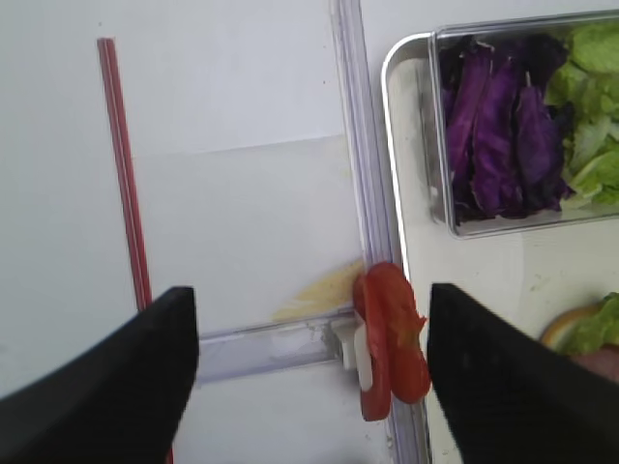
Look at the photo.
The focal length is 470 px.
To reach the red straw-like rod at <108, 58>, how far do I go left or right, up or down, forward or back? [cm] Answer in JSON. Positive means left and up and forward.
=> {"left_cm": 13.6, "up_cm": 4.8, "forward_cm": 23.9}
